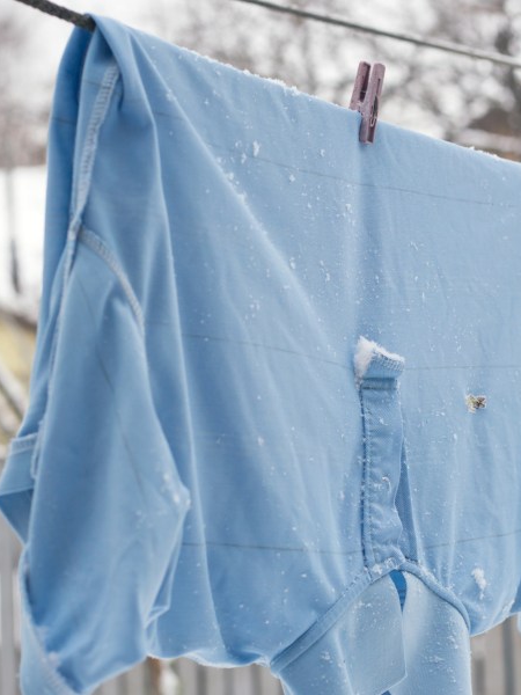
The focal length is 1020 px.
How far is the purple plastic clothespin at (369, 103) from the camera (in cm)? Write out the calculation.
Endpoints: (376, 62), (363, 143)
True span ≈ 8.4 cm
Span in pixels = √((376 - 363)² + (143 - 62)²) = 82 px
Depth = focal length × true span / span in pixels = 1020 × 8.4 / 82 = 104.5 cm
